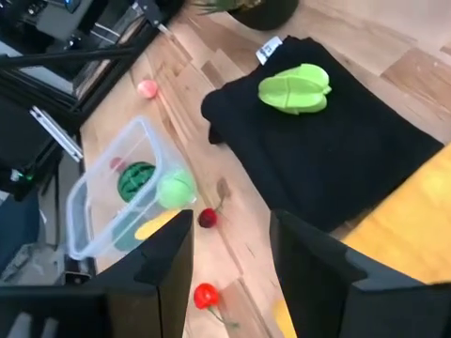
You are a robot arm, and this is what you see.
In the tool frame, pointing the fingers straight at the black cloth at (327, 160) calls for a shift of 0.100 m to the right and 0.035 m down.
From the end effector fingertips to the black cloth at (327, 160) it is 0.199 m.
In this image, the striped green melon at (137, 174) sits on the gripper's left.
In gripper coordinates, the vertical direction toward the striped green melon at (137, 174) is down.
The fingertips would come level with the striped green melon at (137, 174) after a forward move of 0.267 m.
